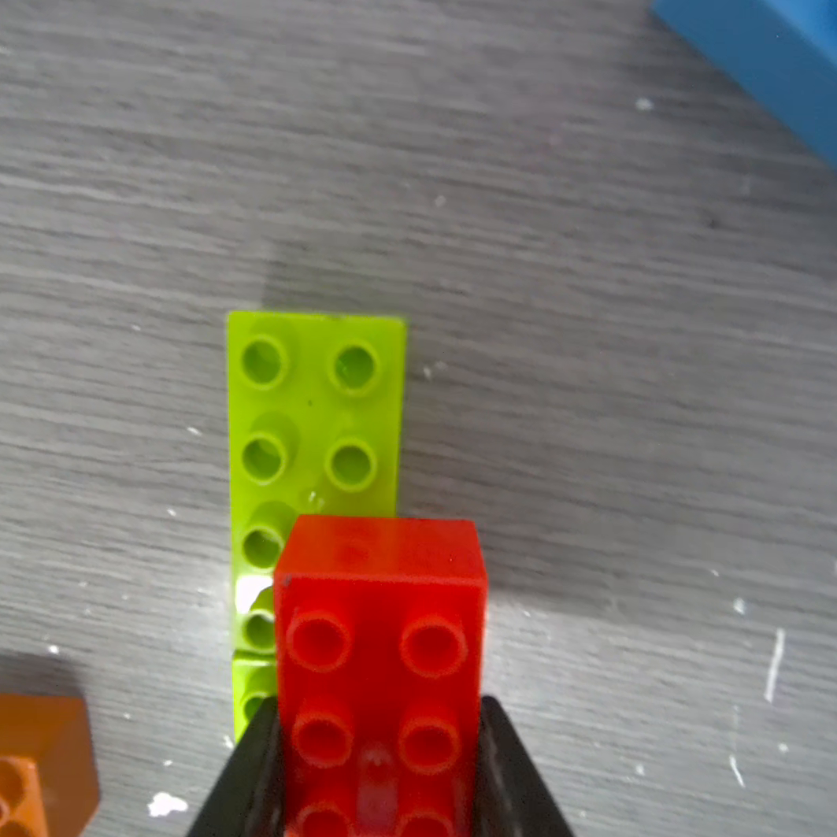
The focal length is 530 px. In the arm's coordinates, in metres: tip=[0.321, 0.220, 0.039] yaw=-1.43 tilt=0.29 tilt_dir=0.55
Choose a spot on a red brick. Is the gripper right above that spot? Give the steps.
Red brick: pixel (380, 646)
Spot straight below the gripper: (387, 721)
Gap right in the image: about 0.000 m
Gap up in the image: about 0.022 m
Image right, in the arm's axes = (cos(yaw), sin(yaw)) = (cos(-1.43), sin(-1.43)) = (0.140, -0.990)
Image up, in the arm's axes = (-sin(yaw), cos(yaw)) = (0.990, 0.140)
Move = gap right * image right + gap up * image up = 0.000 * (0.140, -0.990) + 0.022 * (0.990, 0.140) = (0.022, 0.003) m
Goal = tip + move = (0.321, 0.220) + (0.022, 0.003) = (0.343, 0.223) m
Length of the move = sqrt(0.022^2 + 0.003^2) = 0.022 m
Lined up (within 0.02 m)? 0.022 >= 0.02, so no
